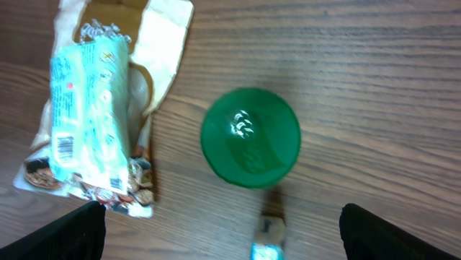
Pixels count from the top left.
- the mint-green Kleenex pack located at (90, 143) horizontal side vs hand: Left.
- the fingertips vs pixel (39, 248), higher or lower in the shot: Higher.
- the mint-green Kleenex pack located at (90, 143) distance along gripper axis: 100 millimeters.
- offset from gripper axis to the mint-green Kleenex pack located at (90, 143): 117 millimeters to the left; 21 millimeters down.
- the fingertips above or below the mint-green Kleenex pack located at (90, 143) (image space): Below.
